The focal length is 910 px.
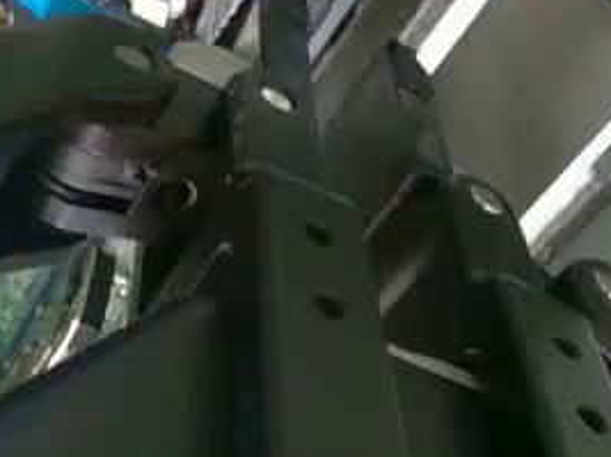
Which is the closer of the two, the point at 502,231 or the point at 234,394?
the point at 234,394

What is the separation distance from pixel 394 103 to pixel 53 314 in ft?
0.874

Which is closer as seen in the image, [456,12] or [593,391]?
[593,391]

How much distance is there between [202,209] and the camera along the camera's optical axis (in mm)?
115

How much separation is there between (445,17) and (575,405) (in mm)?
117

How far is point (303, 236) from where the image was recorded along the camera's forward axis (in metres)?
0.093

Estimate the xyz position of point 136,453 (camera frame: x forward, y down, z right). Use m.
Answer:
(0.073, 0.017, -0.013)

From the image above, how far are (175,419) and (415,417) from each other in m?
0.026

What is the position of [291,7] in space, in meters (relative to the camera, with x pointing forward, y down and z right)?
(0.148, -0.037, -0.002)

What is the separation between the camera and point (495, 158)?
0.905ft

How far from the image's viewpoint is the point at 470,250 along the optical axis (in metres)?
0.116

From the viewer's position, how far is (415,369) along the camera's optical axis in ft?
0.319

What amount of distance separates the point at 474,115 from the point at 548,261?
0.338 ft

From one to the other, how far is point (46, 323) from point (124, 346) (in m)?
0.311

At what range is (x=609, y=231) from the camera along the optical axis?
0.202m

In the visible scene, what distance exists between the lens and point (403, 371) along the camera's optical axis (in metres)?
0.096

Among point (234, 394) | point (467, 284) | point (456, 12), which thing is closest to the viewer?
point (234, 394)

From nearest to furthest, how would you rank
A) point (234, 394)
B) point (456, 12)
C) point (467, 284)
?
point (234, 394) → point (467, 284) → point (456, 12)

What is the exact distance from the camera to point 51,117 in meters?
0.098

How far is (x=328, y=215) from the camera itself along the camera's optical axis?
99 mm

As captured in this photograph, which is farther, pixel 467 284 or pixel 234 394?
pixel 467 284

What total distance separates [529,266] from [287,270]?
4.6 cm

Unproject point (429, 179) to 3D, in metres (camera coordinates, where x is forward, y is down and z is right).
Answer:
(0.129, -0.007, 0.017)
